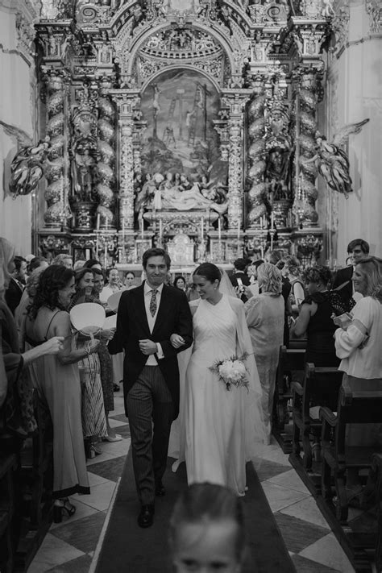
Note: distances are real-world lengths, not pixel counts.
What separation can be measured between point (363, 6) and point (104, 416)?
11.9 meters

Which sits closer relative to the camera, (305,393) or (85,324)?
(85,324)

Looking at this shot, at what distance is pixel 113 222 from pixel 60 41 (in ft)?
16.1

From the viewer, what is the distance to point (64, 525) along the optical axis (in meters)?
4.52

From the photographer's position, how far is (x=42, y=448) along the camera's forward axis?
4.17 m

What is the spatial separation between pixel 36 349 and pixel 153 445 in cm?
163

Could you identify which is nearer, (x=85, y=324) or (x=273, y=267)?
(x=85, y=324)

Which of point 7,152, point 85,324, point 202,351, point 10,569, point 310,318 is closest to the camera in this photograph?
point 10,569

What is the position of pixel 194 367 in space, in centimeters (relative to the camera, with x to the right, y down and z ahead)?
(3, 66, 497)

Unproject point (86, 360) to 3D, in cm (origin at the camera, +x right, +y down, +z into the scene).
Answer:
(-100, 71, 589)

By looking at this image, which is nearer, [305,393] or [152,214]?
[305,393]

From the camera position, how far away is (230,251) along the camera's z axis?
17188mm

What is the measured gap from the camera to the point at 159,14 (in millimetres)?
17281

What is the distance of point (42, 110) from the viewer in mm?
16688

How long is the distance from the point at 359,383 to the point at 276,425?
2743mm

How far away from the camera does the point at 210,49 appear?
702 inches

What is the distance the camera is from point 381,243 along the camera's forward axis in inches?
502

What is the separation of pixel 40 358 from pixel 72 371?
25cm

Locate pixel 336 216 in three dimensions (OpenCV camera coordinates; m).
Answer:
(3.67, -1.77, 15.47)

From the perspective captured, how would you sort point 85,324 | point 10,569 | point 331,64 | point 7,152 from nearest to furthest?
point 10,569 < point 85,324 < point 7,152 < point 331,64

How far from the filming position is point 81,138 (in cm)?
1708

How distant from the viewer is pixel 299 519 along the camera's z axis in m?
4.61

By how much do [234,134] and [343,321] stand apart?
13.6m
